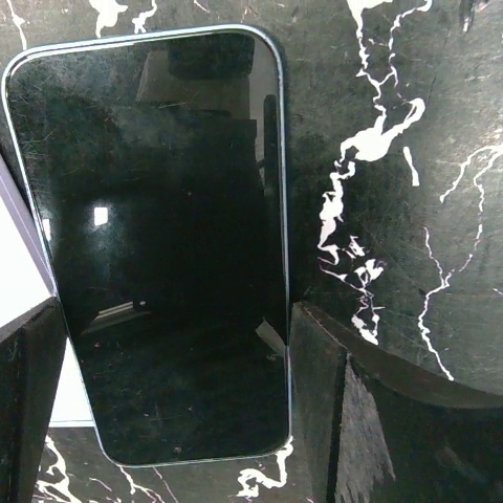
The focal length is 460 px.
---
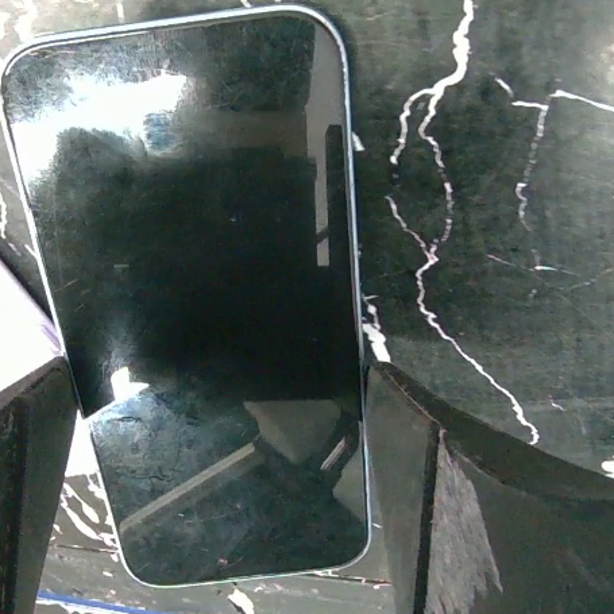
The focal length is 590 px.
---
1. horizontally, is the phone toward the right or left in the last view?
Left.
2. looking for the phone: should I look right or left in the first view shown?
Left.
